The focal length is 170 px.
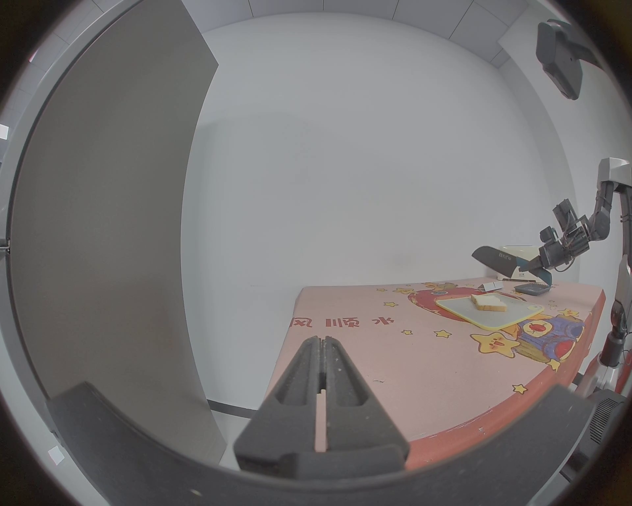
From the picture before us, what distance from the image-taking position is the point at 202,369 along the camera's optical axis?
659 millimetres

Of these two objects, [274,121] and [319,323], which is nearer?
[319,323]

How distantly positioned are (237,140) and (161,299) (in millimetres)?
696

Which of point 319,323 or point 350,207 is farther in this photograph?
point 350,207

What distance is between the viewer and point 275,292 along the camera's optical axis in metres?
0.649

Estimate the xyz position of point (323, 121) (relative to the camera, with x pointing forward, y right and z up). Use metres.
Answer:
(0.635, 0.025, 0.580)

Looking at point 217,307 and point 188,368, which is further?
point 217,307

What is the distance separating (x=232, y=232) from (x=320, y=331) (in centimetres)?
54.9

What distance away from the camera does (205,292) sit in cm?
65.1

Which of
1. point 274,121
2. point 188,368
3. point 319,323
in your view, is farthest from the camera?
point 274,121

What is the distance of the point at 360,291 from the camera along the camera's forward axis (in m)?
0.558

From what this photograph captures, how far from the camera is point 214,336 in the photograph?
65.5 cm

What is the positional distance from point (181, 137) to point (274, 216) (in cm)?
42.4

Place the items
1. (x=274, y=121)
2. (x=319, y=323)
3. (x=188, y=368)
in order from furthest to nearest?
(x=274, y=121) > (x=188, y=368) > (x=319, y=323)

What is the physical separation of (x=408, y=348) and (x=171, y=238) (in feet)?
1.970

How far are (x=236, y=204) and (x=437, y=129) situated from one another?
102.4 cm

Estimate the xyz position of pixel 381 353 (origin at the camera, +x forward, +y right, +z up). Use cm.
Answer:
(20.7, 8.9, -13.9)

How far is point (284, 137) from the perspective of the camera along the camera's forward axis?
2.089 ft

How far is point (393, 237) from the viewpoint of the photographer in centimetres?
64.4

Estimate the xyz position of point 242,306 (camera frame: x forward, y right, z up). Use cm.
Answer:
(65.1, -30.7, -21.6)

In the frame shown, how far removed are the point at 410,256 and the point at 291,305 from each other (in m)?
0.518

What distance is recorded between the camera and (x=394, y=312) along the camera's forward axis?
35.5 centimetres

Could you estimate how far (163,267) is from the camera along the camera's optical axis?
0.363m
